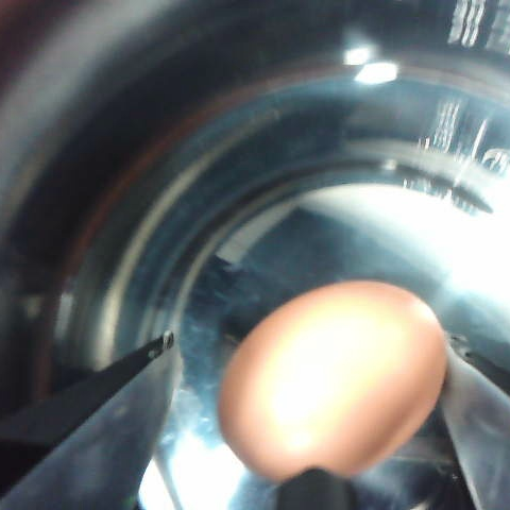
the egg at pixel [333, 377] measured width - 4.0 cm
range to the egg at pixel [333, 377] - 9.8 cm
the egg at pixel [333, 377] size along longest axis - 5.6 cm
